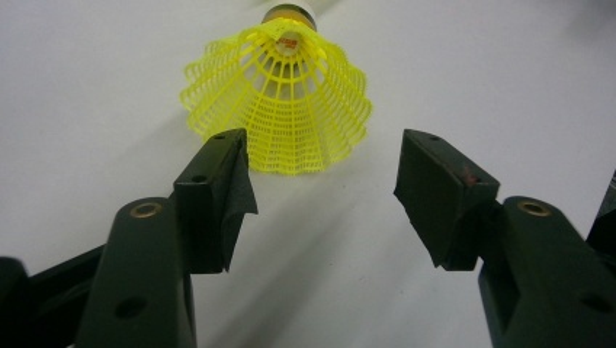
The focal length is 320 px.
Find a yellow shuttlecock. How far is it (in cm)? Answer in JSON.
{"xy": [276, 86], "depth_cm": 14.6}
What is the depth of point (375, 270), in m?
0.124
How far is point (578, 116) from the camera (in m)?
0.179
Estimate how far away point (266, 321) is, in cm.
11.0
